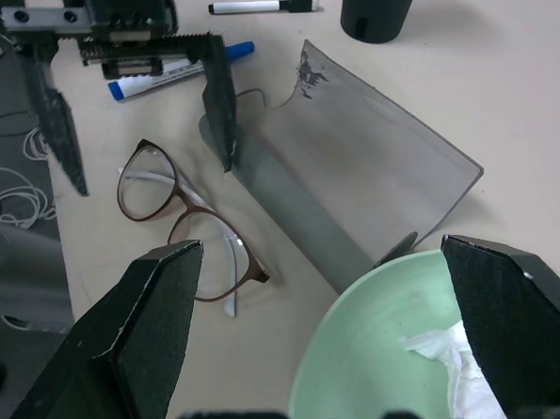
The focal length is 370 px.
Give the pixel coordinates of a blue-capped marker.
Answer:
(176,69)

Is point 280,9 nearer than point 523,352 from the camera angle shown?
No

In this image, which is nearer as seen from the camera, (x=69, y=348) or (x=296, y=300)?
(x=69, y=348)

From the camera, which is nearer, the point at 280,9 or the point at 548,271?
the point at 548,271

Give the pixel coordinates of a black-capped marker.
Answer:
[262,6]

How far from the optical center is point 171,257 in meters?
0.074

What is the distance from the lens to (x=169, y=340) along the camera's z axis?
0.234 ft

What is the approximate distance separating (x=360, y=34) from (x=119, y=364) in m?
0.283

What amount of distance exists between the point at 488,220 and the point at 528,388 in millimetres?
155

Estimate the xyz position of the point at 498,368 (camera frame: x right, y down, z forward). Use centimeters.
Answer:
(4.2, 3.1, 7.1)

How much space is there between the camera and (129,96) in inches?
9.53

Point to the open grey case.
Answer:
[360, 189]

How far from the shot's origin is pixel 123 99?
241 mm

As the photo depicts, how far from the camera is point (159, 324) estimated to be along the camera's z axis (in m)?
0.066

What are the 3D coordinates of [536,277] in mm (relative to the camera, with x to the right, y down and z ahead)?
(45, 12, 63)

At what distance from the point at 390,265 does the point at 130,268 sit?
0.117 m

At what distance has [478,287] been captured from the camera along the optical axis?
3.04 inches

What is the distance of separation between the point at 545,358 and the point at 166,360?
0.215 ft

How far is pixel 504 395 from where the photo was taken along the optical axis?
0.226 ft

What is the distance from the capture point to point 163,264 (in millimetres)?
70
